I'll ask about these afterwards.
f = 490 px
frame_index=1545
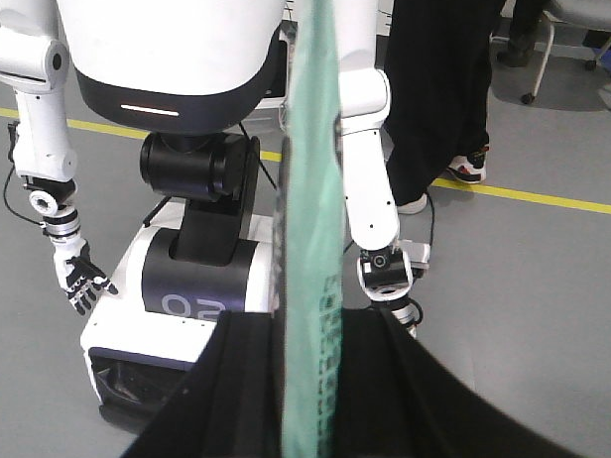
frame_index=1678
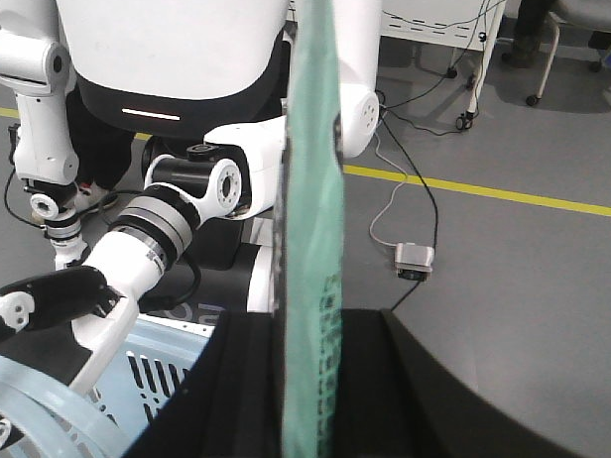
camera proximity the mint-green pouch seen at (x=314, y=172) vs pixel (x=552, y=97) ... mint-green pouch seen at (x=314, y=172)
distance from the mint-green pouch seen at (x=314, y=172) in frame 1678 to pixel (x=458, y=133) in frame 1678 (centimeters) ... 235
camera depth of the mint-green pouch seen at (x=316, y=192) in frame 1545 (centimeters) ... 8
